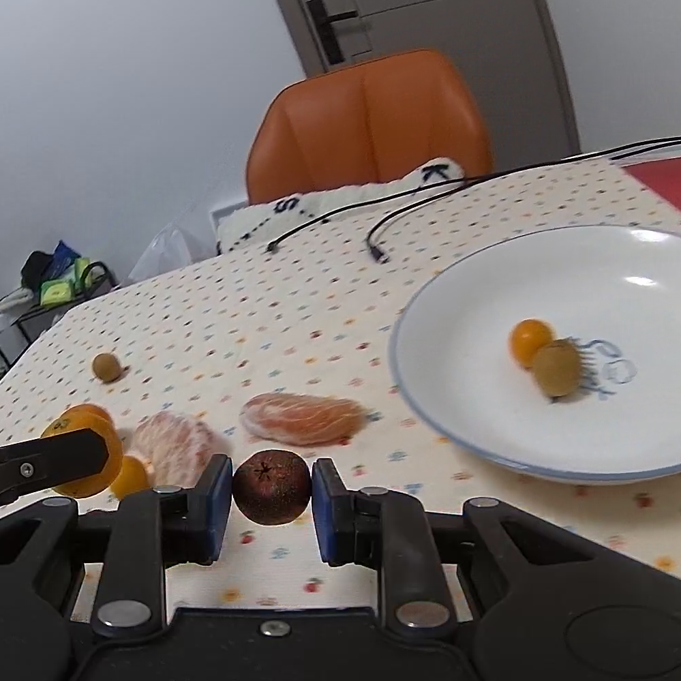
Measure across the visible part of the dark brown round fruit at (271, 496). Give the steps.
Real size ≈ 1.9 cm
Edge pixels: (271, 450), (271, 525)
Size in pixels = 525 - 450 = 75 px
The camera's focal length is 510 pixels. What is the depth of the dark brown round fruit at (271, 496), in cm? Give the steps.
Distance = focal length · real size / size in pixels = 510 · 1.9 / 75 = 12.9 cm
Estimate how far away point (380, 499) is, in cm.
9.6
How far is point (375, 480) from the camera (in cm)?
23.2
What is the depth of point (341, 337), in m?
0.351
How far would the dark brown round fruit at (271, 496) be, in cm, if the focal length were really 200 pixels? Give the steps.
Distance = focal length · real size / size in pixels = 200 · 1.9 / 75 = 5.1 cm
